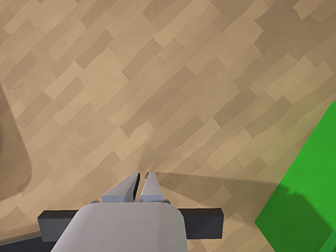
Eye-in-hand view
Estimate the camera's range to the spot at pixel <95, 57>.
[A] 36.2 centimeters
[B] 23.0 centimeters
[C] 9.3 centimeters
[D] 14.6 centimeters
[D]
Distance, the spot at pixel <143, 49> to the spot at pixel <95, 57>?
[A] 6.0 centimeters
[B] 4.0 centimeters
[B]
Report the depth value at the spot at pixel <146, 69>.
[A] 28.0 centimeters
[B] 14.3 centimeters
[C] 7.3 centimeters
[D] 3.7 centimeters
[B]
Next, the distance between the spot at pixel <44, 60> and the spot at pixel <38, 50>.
1.1 centimeters
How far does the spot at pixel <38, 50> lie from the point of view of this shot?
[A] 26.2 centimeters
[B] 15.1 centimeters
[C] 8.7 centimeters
[B]
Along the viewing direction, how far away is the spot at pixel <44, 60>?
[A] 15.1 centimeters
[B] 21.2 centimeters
[A]
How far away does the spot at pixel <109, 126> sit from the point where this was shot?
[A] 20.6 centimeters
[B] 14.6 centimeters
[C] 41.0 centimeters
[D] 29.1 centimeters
[B]
